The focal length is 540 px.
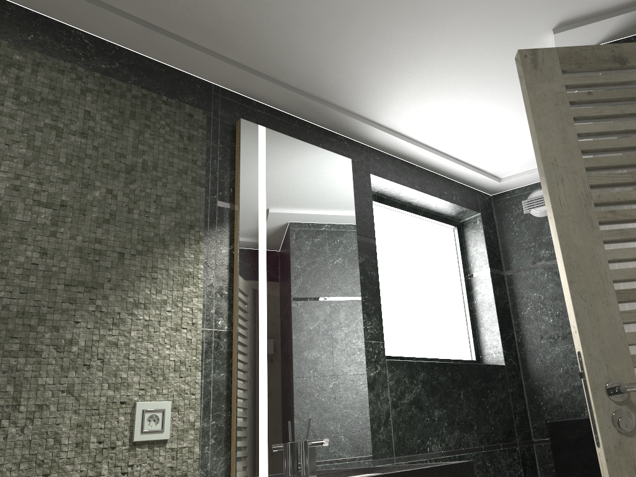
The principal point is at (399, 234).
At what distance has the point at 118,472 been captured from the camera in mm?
1774

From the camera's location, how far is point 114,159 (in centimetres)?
210

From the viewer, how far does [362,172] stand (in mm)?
3112

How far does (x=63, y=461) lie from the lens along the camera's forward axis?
5.51 ft

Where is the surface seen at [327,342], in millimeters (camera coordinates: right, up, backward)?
(-330, -496, -2491)

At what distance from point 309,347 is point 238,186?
79 cm

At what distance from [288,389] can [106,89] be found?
55.9 inches

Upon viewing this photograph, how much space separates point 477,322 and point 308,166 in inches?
65.9

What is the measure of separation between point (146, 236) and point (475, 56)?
1673 millimetres

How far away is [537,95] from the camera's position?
6.28 ft

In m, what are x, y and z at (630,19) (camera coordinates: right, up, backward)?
(1.03, 0.96, -2.42)

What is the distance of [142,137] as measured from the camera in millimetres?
2213

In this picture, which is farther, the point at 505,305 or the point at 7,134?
the point at 505,305

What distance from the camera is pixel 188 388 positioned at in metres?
2.02

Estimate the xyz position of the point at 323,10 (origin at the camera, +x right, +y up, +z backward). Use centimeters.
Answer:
(-31, 92, -224)

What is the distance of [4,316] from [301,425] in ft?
3.73

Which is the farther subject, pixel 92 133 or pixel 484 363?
pixel 484 363

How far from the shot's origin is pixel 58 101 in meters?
2.02

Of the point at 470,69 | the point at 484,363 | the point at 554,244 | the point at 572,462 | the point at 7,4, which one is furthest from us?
the point at 484,363

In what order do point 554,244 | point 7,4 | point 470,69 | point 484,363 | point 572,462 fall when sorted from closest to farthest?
point 554,244 < point 7,4 < point 470,69 < point 572,462 < point 484,363

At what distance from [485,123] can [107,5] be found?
197cm

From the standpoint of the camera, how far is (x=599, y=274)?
5.51 feet

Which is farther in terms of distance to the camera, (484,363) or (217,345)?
(484,363)
